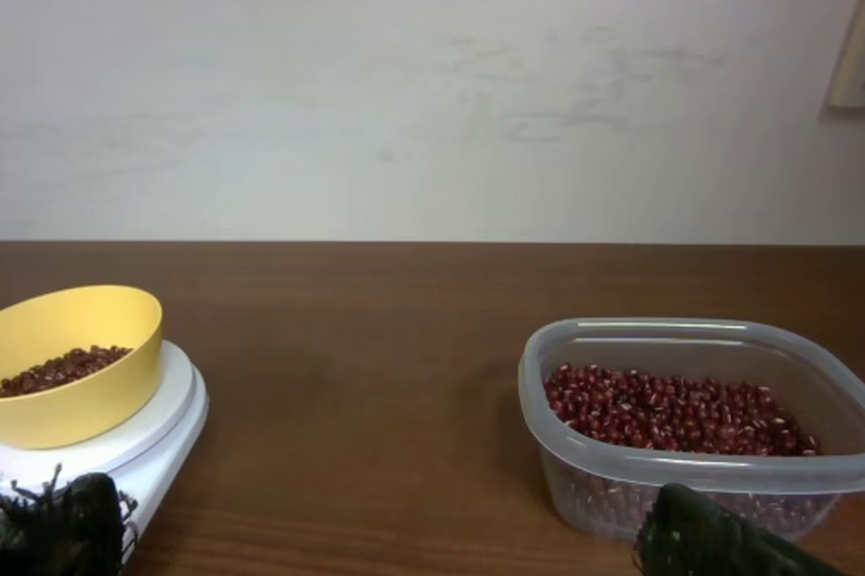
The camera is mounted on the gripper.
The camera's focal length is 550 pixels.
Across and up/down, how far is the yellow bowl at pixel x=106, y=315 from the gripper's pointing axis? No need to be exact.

left: 19 cm, then down: 9 cm

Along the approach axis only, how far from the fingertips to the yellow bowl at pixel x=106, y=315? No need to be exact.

roughly 26 cm

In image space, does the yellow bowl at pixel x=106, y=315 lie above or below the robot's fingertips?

above

